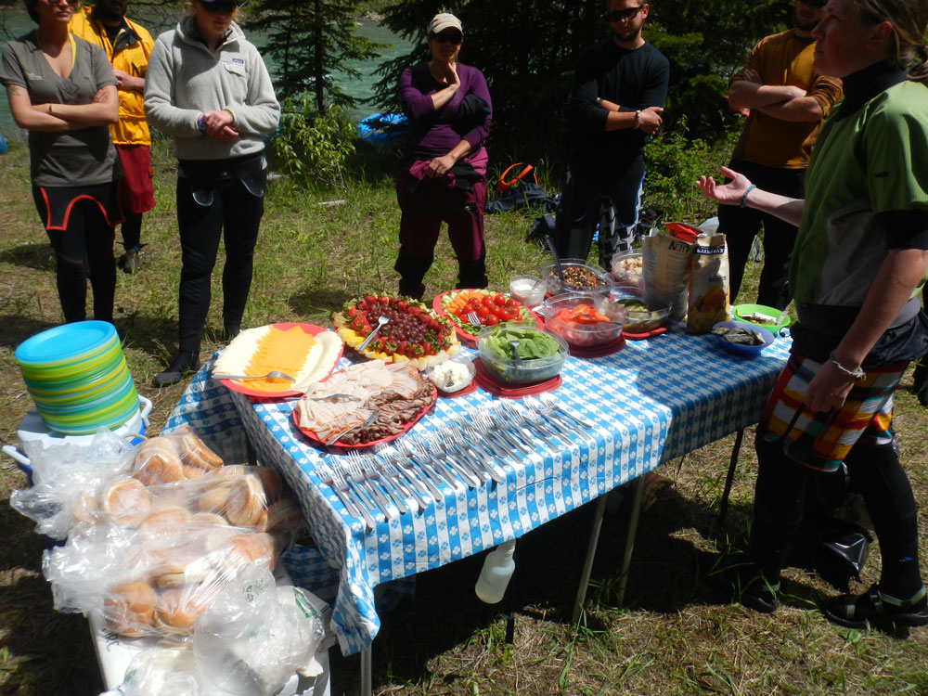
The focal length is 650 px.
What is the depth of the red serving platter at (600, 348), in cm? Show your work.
Opposite edges: (569, 353), (625, 341)
Actual size ≈ 21.1 cm
Size in the image = √((625 - 569)² + (353 - 341)²) = 57 px
Distance = focal length × actual size / size in the image = 650 × 21.1 / 57 = 240.6 cm
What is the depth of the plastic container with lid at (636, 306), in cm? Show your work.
Opposite edges: (610, 290), (668, 325)
Actual size ≈ 26.4 cm
Size in the image = √((668 - 610)² + (325 - 290)²) = 68 px
Distance = focal length × actual size / size in the image = 650 × 26.4 / 68 = 252.4 cm
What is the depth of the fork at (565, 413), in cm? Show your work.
Opposite edges: (539, 397), (589, 429)
Actual size ≈ 19.1 cm
Size in the image = √((589 - 539)² + (429 - 397)²) = 59 px
Distance = focal length × actual size / size in the image = 650 × 19.1 / 59 = 210.4 cm
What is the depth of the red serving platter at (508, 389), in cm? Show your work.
Opposite edges: (472, 363), (562, 382)
Actual size ≈ 30.2 cm
Size in the image = √((562 - 472)² + (382 - 363)²) = 92 px
Distance = focal length × actual size / size in the image = 650 × 30.2 / 92 = 213.4 cm
